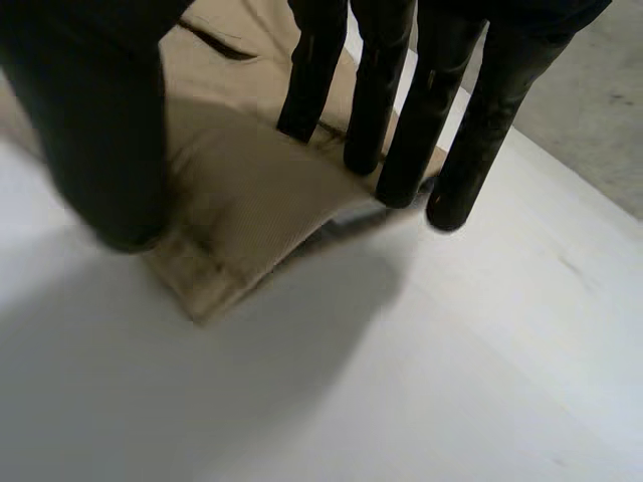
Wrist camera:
**Less than 50 cm from the camera: is that where point <477, 312> is?**
Yep.

**Which has the larger depth value, point <578, 288> or point <513, 213>?**
I think point <513, 213>.

**How far is point <582, 191> away from point <477, 312>?**
It comes to 43.5 cm.

**Please give distance of point <578, 288> from point <296, 312>.**
23.0 cm or so.

**Which is the closer of the two, point <352, 406> or point <582, 191>?**
Point <352, 406>, I think.

**Less than 6 cm between the lens and point <296, 312>?**
Nope.

